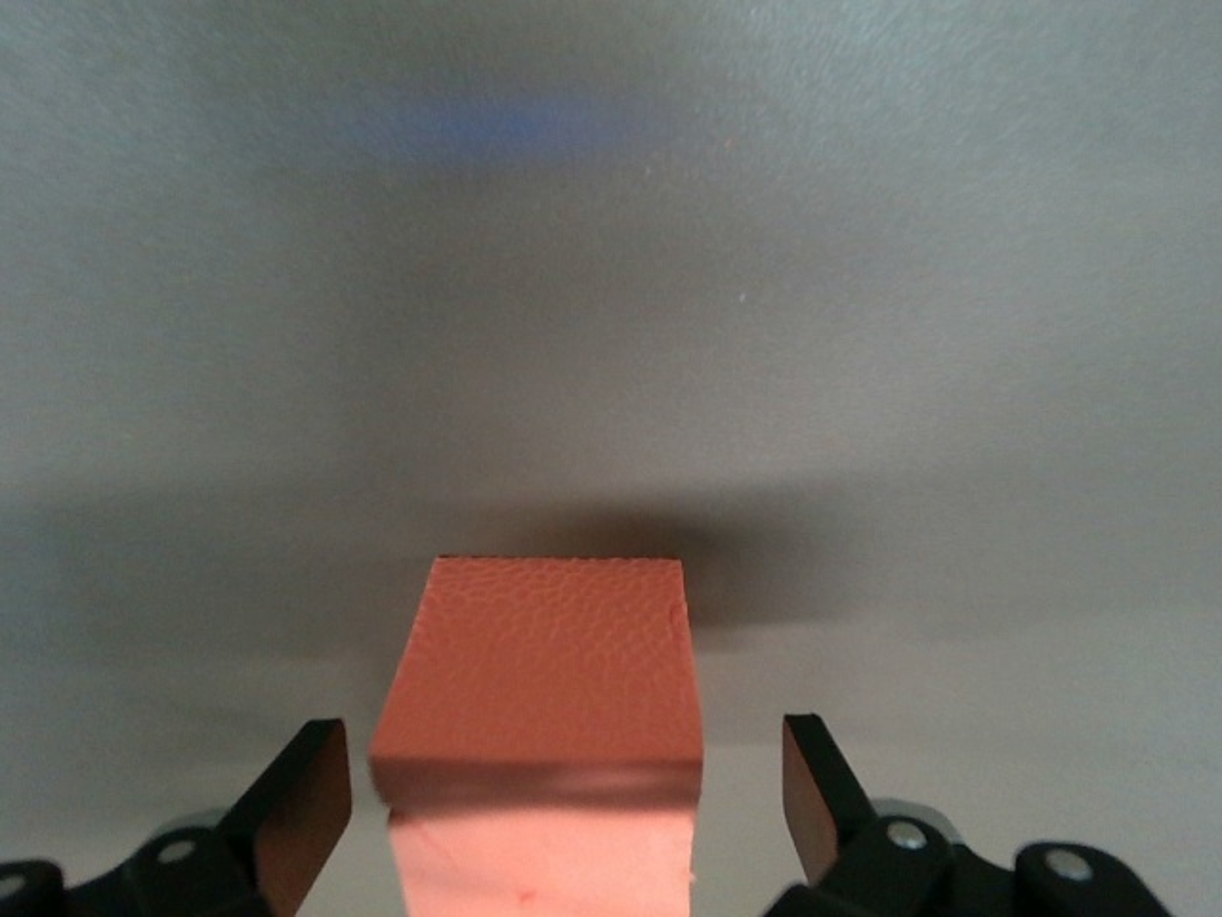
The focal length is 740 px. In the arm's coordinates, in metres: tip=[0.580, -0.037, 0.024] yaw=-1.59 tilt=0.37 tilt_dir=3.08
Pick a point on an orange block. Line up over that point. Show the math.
Orange block: at (537, 711)
Going straight down, the gripper lands at: (567, 730)
Error right in the picture: about -0.003 m
Error up in the picture: about 0.028 m
Picture right, in the arm's axes = (cos(yaw), sin(yaw)) = (cos(-1.59), sin(-1.59)) = (-0.019, -1.000)
Picture up, in the arm's axes = (-sin(yaw), cos(yaw)) = (1.000, -0.019)
Move = error right * picture right + error up * picture up = -0.003 * (-0.019, -1.000) + 0.028 * (1.000, -0.019) = (0.028, 0.002) m
Goal = tip + move = (0.580, -0.037) + (0.028, 0.002) = (0.608, -0.035) m
Length of the move = sqrt(0.028^2 + 0.002^2) = 0.028 m
Lined up before moving (within 0.02 m)? 0.028 >= 0.02, so no
